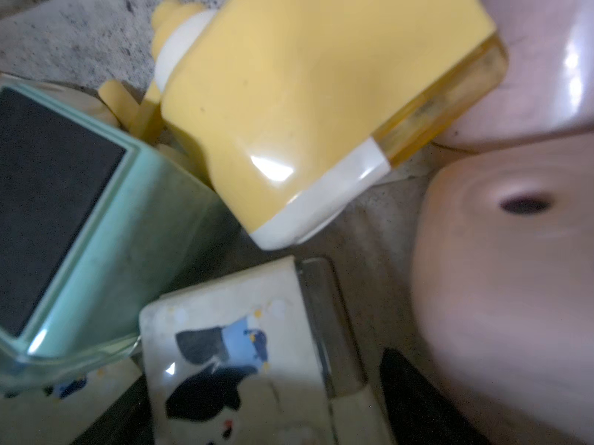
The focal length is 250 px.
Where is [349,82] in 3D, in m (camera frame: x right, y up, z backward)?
(0.013, 0.032, -0.061)

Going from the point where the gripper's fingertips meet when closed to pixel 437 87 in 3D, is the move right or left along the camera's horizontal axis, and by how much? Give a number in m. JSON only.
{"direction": "right", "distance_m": 0.038}

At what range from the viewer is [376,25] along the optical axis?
0.188 feet

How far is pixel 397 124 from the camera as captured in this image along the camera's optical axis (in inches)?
2.49

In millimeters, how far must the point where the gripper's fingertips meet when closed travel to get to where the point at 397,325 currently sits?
51

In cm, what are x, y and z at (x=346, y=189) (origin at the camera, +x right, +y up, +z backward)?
(1.3, 0.8, -6.7)

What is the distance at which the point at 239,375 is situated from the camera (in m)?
0.07

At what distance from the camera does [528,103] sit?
0.07m

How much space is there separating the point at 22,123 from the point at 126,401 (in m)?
0.07

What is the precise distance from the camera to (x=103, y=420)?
0.197ft

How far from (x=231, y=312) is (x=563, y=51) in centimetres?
10.4

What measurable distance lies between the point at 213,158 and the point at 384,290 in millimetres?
89

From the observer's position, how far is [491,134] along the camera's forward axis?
0.08 meters

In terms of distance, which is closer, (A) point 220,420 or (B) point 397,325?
(A) point 220,420

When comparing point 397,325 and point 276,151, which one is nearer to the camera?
point 276,151

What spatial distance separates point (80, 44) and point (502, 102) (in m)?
0.15

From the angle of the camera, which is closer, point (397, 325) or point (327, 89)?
point (327, 89)

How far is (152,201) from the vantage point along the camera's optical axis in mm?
61

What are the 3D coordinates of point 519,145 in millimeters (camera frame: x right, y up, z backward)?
(65, 21, -77)

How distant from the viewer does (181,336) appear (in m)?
0.07

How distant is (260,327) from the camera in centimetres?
6.7

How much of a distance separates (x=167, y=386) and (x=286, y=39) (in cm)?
9.0

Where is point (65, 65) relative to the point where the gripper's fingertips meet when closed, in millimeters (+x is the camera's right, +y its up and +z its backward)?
(-91, 111, -2)

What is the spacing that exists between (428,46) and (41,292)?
9.9 centimetres
